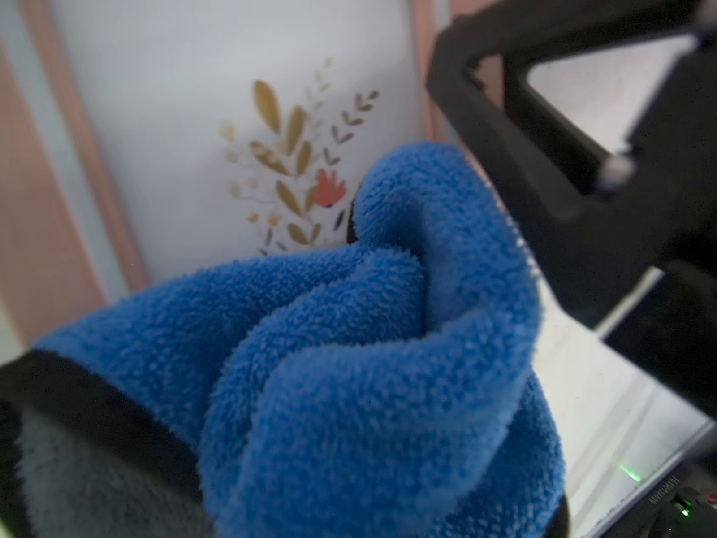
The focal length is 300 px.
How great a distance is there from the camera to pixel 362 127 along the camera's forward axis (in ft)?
0.33

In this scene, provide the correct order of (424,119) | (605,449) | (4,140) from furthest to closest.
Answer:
(605,449)
(424,119)
(4,140)

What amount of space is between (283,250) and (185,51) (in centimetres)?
5.8

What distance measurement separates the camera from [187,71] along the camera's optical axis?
0.08 metres

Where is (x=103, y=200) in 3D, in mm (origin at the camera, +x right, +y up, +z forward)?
(-68, 17, 78)

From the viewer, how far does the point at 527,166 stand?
0.07m

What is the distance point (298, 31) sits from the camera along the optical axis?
0.288 ft

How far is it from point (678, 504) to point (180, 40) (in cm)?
43.7

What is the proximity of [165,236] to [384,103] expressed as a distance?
8.0 centimetres

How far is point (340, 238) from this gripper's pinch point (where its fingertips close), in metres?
0.06

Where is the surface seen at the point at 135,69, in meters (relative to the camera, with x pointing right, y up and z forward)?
(-0.058, 0.048, 0.075)

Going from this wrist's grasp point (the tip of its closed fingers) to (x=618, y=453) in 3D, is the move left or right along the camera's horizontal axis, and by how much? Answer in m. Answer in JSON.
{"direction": "right", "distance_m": 0.186}

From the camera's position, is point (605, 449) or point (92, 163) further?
point (605, 449)

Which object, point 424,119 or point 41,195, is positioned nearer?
point 41,195

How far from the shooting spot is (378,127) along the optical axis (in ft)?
0.34

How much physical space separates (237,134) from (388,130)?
50 mm

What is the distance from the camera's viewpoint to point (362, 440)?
5.2 cm

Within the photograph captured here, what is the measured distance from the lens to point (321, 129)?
0.10 m

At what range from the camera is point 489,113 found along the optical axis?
0.262 feet

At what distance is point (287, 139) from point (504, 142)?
0.203ft

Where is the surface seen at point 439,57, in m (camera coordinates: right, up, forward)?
(0.022, 0.055, 0.083)

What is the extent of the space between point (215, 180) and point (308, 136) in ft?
0.10

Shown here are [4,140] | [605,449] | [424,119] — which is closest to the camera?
[4,140]

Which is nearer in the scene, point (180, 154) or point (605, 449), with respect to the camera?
point (180, 154)

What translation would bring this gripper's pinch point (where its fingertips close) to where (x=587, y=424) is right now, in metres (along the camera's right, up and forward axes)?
(0.147, -0.043, 0.100)

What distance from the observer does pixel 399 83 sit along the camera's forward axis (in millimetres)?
103

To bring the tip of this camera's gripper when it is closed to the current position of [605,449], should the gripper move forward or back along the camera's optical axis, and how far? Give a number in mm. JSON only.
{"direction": "forward", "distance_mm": 116}
